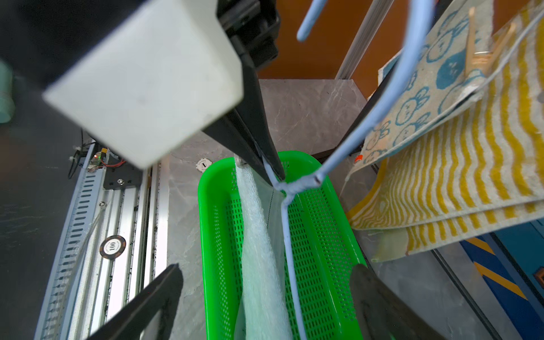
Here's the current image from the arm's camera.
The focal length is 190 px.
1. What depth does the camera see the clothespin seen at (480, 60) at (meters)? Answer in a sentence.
Seen from the camera, the clothespin seen at (480, 60) lies at a depth of 0.20m.
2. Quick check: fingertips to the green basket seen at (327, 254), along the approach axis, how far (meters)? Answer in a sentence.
Moving straight along its axis, the tool tip reaches the level of the green basket after 0.21m.
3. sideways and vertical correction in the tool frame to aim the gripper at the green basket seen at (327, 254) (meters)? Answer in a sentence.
To center the green basket seen at (327, 254) on the tool axis, the gripper moves 0.12m to the right and 0.24m down.
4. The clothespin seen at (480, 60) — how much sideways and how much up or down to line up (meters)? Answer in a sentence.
Getting the TCP in line with the clothespin seen at (480, 60) takes 0.22m to the right and 0.09m up.
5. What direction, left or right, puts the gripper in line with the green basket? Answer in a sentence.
The side of the gripper that the green basket is on is the right.
